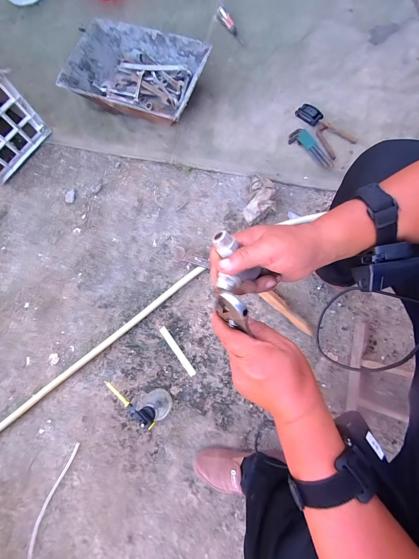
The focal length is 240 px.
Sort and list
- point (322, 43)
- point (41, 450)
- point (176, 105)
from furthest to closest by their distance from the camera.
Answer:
point (322, 43)
point (176, 105)
point (41, 450)

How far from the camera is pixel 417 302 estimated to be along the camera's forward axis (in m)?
0.343

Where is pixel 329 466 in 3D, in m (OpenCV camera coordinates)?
(0.117, 0.182, 0.237)

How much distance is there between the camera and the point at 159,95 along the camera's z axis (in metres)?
0.845

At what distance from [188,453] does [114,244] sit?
2.246 feet

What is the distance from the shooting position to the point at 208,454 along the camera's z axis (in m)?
0.674

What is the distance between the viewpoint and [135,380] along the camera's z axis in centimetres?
74.5

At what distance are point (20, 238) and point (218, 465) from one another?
94.6 centimetres

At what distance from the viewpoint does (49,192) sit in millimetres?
869

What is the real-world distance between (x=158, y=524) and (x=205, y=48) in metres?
1.435

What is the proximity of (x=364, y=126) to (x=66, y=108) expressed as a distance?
3.424ft

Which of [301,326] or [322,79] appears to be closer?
[301,326]

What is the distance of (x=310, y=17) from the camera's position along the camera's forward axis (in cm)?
89.7

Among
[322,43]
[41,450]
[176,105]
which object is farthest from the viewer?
[322,43]

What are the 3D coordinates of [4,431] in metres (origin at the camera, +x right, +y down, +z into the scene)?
(-0.606, 0.450, 0.722)

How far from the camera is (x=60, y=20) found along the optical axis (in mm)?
939

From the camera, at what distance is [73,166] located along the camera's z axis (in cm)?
88.6

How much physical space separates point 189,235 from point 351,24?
0.956 m

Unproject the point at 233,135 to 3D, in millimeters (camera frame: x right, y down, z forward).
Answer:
(83, -490, 829)

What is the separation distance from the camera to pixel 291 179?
0.805 m

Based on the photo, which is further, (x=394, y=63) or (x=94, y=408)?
(x=394, y=63)

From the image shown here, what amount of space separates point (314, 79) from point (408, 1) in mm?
422

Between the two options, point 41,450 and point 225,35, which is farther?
point 225,35
